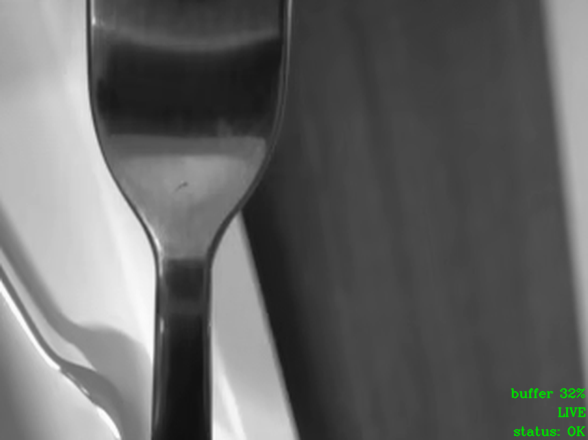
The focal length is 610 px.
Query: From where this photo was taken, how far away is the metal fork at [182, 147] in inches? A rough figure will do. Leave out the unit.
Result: 3
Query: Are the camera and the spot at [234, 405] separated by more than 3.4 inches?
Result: Yes.
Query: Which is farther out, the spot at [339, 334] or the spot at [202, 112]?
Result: spot at [339, 334]
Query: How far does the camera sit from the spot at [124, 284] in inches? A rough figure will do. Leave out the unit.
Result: 9
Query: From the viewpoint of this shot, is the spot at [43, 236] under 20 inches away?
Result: Yes.
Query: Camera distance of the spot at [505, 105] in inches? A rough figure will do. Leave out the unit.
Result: 13
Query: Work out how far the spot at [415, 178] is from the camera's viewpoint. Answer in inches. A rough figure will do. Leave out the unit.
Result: 12
